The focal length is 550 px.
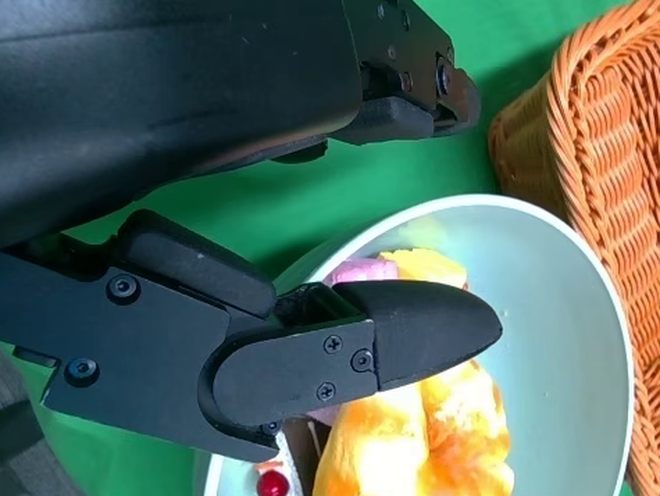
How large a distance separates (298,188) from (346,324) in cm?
15.7

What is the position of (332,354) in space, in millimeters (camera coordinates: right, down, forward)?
(1, 22, 114)

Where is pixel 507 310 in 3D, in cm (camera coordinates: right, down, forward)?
(9.1, 3.2, 27.2)

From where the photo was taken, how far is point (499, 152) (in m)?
0.305

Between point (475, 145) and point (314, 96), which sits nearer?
point (314, 96)

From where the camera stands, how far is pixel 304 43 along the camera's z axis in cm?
8.9

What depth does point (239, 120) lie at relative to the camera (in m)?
0.081

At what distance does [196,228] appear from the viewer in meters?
0.243

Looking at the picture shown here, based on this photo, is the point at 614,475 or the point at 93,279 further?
the point at 614,475

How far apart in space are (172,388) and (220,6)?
0.215 feet

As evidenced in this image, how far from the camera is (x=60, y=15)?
66 millimetres

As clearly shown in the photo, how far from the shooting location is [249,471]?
0.223 metres

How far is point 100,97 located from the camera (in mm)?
69

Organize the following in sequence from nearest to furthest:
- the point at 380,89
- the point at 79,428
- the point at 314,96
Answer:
1. the point at 314,96
2. the point at 380,89
3. the point at 79,428

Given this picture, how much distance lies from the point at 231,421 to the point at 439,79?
111 millimetres

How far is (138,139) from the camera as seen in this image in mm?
72

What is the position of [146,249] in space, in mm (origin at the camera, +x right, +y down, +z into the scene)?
(-33, 0, 100)

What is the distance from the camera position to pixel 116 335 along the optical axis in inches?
3.78

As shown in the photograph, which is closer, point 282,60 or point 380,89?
point 282,60

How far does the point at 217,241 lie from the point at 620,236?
0.891 ft

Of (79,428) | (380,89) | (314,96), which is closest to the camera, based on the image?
(314,96)

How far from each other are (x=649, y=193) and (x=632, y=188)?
0.019 m

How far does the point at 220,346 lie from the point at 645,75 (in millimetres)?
350
